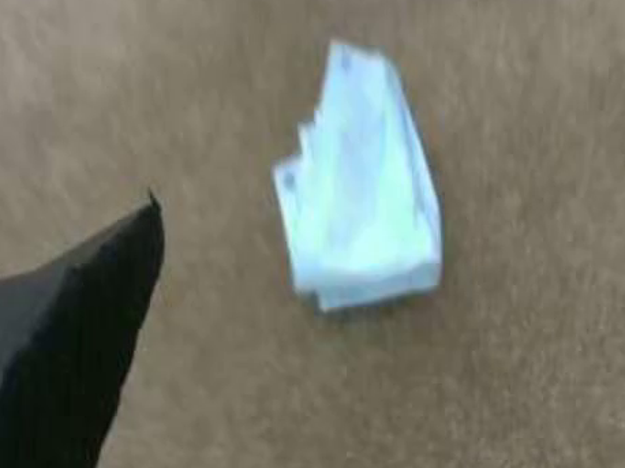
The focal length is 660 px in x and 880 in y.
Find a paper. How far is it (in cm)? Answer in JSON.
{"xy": [358, 190], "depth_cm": 29.6}
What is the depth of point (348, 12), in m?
0.376
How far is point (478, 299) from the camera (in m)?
0.306
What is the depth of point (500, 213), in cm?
32.1
